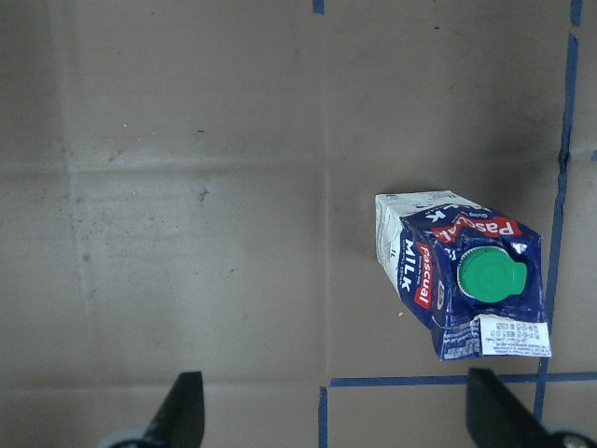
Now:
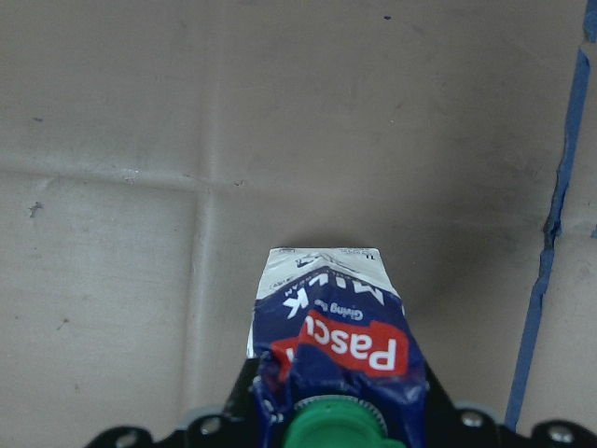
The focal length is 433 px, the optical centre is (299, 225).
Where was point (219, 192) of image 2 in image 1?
[332, 165]
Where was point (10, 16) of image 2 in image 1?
[174, 61]
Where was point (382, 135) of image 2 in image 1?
[441, 109]
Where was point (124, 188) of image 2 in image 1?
[265, 171]
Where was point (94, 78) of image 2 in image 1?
[238, 97]
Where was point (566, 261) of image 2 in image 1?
[576, 179]
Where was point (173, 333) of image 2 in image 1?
[309, 268]
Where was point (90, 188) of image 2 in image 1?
[241, 174]
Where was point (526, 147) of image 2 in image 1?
[540, 104]
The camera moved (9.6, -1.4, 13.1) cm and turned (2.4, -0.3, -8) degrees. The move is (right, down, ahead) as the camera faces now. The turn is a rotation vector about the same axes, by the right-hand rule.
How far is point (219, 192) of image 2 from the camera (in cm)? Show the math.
Match in image 1: (332, 165)
Lens distortion: small
Without the rotation = (332, 165) rotated by (-2.4, 0.3, 8) degrees = (341, 189)
Parallax in x = 341 - 219 = 122 px
Pixels from centre = 341 - 299 = 42 px
Depth = (focal length * move right - pixels from centre * move ahead) / parallax = (433 * 9.6 - 42 * 13.1) / 122 = (4156.8 - 550.2) / 122 = 3606.6 / 122 = 29.6 cm
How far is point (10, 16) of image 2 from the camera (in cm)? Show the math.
Match in image 1: (174, 61)
Lens distortion: small
Without the rotation = (174, 61) rotated by (-2.4, 0.3, 8) degrees = (201, 66)
Parallax in x = 201 - 10 = 191 px
Pixels from centre = 201 - 299 = -98 px
Depth = (focal length * move right - pixels from centre * move ahead) / parallax = (433 * 9.6 - (-98) * 13.1) / 191 = (4156.8 - (-1283.8)) / 191 = 5440.6 / 191 = 28.5 cm
